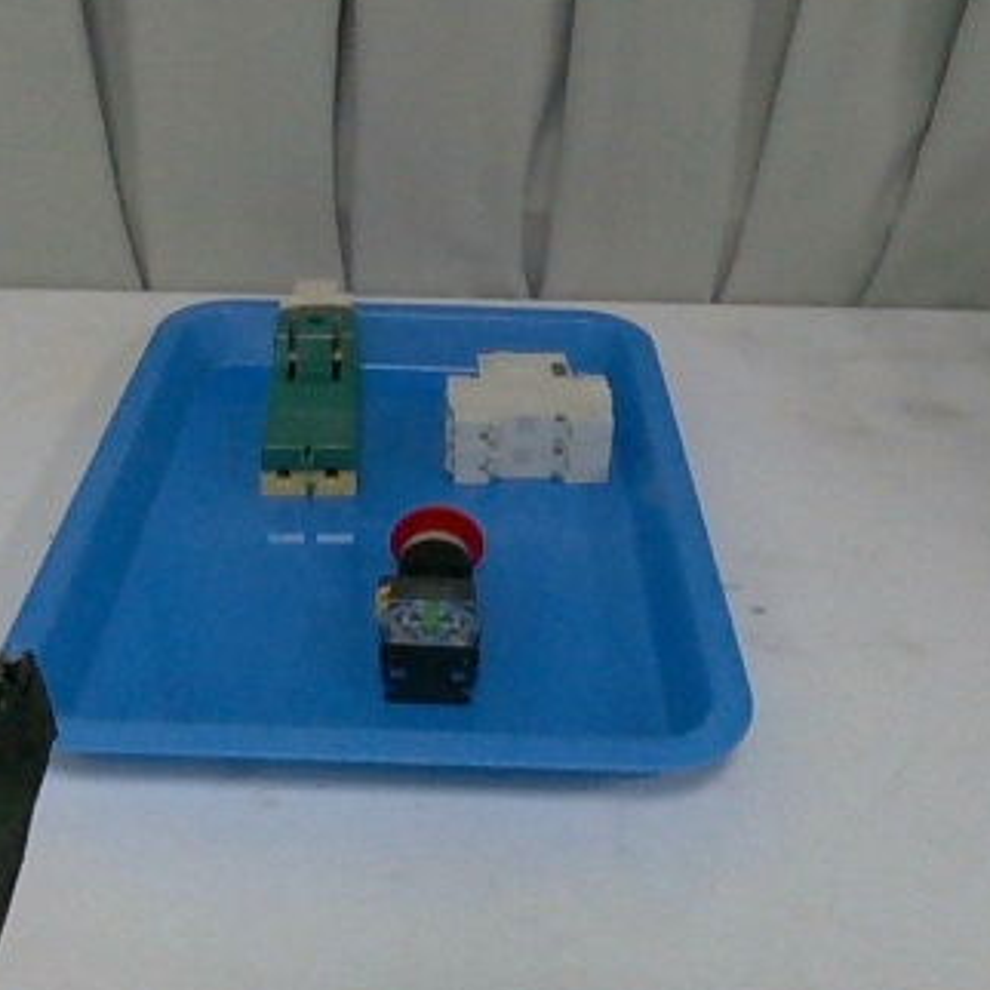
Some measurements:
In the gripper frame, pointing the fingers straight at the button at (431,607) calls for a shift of 0.2 cm left and 22.1 cm down.
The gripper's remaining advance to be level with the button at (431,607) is 28.3 cm.
